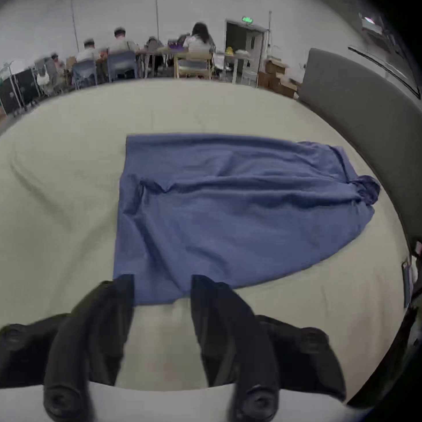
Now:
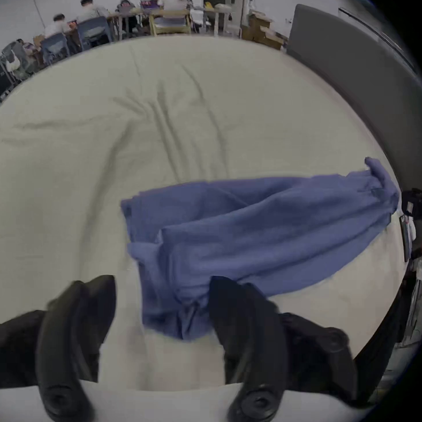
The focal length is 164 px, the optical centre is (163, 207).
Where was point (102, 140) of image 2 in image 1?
[106, 184]
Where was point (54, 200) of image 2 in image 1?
[47, 237]
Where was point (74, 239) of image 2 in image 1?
[61, 284]
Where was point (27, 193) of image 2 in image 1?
[23, 220]
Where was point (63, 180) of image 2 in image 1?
[60, 218]
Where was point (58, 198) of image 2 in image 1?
[51, 236]
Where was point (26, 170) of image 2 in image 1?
[27, 195]
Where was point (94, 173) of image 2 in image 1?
[91, 219]
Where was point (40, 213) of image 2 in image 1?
[33, 246]
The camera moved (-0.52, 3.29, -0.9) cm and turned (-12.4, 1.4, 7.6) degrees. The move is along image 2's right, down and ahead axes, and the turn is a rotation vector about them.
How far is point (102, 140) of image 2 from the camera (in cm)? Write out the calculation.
In image 1: (106, 184)
Lens distortion: too large to triangulate
Estimated depth ≈ 24.5 cm
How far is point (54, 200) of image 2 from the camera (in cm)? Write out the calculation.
In image 1: (47, 237)
Lens distortion: too large to triangulate
Estimated depth ≈ 21.0 cm
